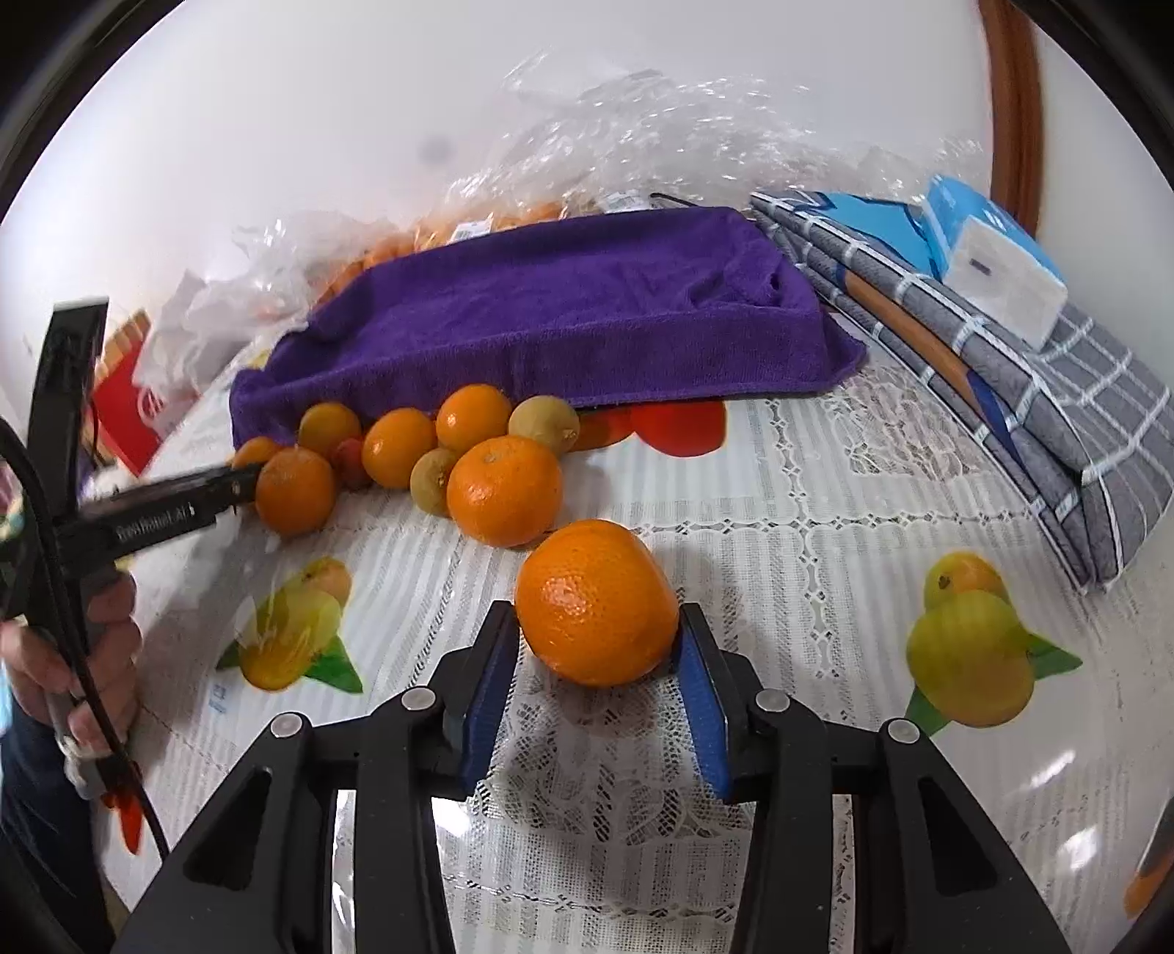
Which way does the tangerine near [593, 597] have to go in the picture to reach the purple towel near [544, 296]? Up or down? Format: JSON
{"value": "up"}
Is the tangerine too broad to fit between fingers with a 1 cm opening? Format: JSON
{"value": true}
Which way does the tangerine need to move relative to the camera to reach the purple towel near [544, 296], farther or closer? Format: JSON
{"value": "farther"}
